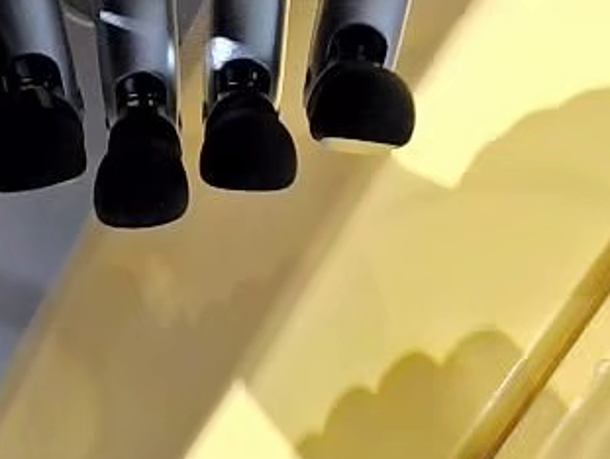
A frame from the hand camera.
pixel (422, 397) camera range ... 21.5 centimetres
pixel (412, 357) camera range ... 22.4 centimetres
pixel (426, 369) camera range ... 21.8 centimetres
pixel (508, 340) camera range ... 20.2 centimetres
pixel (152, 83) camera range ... 12.4 centimetres
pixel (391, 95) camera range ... 11.6 centimetres
